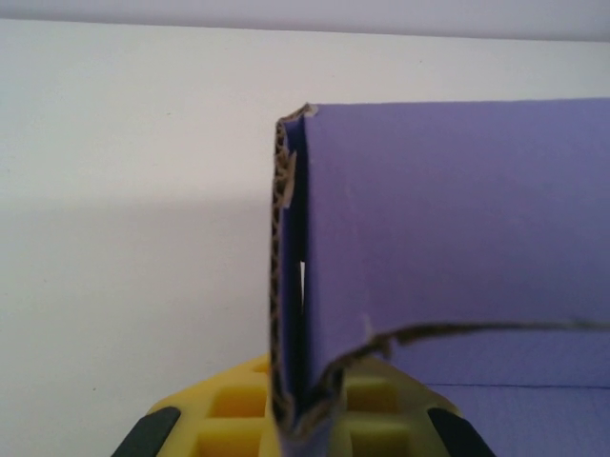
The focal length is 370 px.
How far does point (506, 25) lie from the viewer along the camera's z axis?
1.791 feet

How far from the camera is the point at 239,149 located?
1.101ft

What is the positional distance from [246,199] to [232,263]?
61 mm

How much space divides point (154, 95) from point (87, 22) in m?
0.162

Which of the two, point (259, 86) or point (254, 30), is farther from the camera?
point (254, 30)

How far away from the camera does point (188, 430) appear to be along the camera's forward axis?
5.8 cm

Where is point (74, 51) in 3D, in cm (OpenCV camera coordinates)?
(-24.0, -18.7, 39.2)

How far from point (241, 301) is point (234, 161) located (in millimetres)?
133

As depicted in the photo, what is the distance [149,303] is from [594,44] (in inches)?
29.40

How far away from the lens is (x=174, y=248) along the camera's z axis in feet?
0.869

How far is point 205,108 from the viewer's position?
1.194ft

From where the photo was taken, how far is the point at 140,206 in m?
0.284

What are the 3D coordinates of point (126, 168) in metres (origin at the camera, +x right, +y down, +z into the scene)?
(-0.143, -0.049, 0.304)

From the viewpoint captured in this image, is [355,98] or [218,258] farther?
[355,98]

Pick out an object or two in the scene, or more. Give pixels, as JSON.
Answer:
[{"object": "paper box", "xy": [457, 239]}]

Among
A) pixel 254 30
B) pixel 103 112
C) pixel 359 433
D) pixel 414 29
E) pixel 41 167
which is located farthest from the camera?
pixel 414 29

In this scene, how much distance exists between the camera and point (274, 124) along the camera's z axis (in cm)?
36.3

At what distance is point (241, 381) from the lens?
0.239ft
